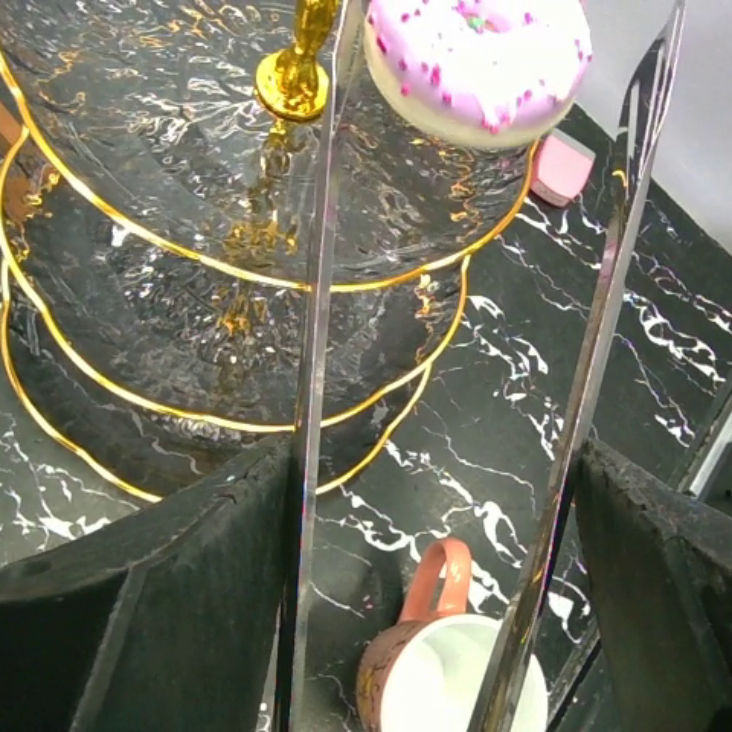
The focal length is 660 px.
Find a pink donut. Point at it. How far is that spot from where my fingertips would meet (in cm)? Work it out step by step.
Where the fingertips would meet: at (435, 451), depth ≈ 14.9 cm
Pink donut: at (478, 61), depth ≈ 18.6 cm
Ahead = object depth - fingertip depth = 18.6 - 14.9 = 3.7 cm
Right of the fingertips ≈ 1.2 cm
Down from the fingertips ≈ -10.6 cm
Total distance = √(ahead² + right² + down²) = √(3.7² + 1.2² + (-10.6)²) = 11.3 cm
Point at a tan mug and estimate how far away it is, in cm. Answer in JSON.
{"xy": [423, 662], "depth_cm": 29.9}
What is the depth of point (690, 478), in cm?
50.7
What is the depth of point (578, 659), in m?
0.433
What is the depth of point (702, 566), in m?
0.079
